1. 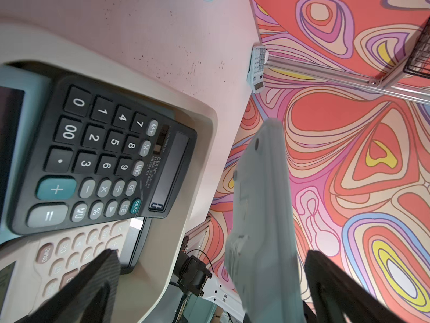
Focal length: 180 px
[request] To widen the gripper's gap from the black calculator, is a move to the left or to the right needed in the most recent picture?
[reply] right
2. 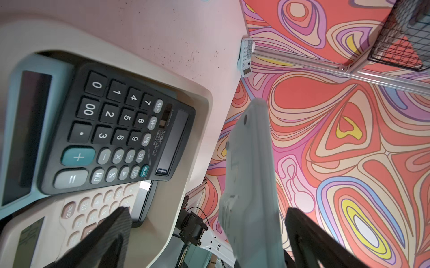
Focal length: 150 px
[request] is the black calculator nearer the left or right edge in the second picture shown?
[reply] left
